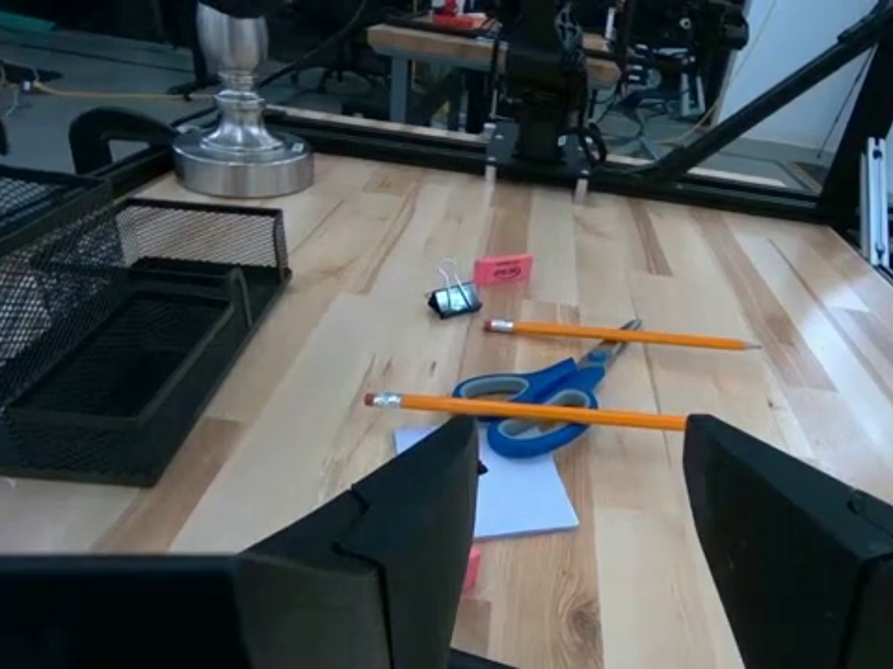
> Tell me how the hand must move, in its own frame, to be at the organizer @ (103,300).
Left: 23.3 centimetres, down: 3.0 centimetres, forward: 20.2 centimetres.
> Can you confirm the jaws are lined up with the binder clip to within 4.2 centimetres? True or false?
False.
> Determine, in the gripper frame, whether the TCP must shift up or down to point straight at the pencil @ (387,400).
Down.
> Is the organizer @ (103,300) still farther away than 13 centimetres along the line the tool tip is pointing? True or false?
True.
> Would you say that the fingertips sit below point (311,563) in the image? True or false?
False.
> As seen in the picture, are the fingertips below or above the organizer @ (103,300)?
Below.
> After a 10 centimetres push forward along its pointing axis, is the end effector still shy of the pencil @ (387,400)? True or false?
True.
